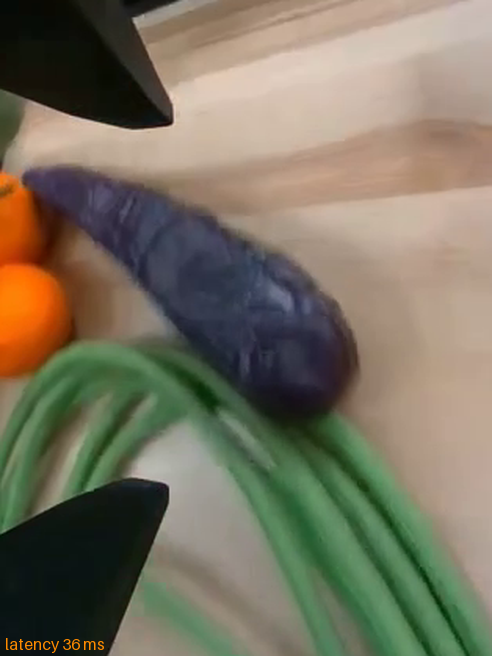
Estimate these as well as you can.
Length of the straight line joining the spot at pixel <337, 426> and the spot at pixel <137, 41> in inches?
4.5 inches
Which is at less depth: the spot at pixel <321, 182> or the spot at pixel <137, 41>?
The spot at pixel <137, 41>
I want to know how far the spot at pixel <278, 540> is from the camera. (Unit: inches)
5.9 inches
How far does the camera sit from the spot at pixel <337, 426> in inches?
6.0 inches
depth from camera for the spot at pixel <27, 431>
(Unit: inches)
8.4 inches
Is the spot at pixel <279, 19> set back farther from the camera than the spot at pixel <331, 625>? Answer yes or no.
Yes
